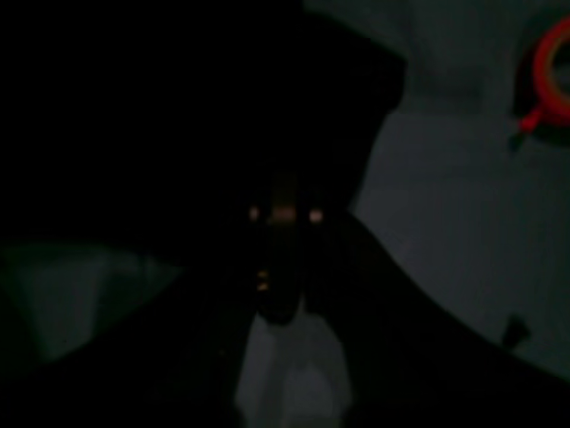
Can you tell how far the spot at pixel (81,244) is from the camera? 18.8 centimeters.
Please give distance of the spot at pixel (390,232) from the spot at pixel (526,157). 7.6 centimeters.
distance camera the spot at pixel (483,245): 16.3 centimeters.
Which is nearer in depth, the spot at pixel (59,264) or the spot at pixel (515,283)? The spot at pixel (515,283).
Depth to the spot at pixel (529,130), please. 15.3 centimeters.
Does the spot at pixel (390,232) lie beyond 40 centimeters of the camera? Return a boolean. False
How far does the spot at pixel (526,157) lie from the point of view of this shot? 15.8 centimeters.
